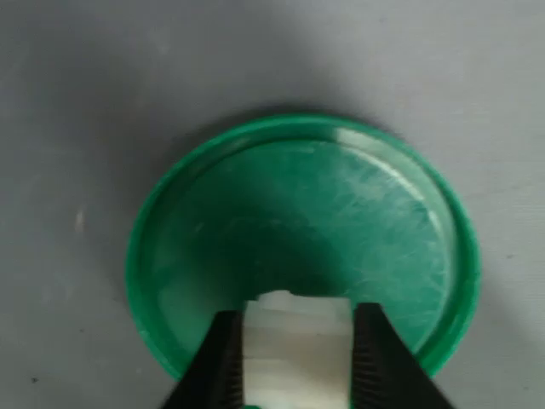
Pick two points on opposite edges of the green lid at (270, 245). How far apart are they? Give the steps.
Actual span: about 9.1 cm
Edge pixels: (128, 247), (476, 244)
Span in pixels = sqrt((476 - 128)^2 + (247 - 244)^2) = 348 px
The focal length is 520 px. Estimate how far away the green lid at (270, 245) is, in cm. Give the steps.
Depth = focal length * actual span / span in pixels = 520 * 9.1 / 348 = 13.6 cm
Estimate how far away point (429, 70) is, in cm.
12.0
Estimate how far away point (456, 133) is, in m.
0.125
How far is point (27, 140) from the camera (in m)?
0.132
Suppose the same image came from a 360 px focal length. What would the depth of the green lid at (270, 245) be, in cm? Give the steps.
Depth = focal length * actual span / span in pixels = 360 * 9.1 / 348 = 9.4 cm
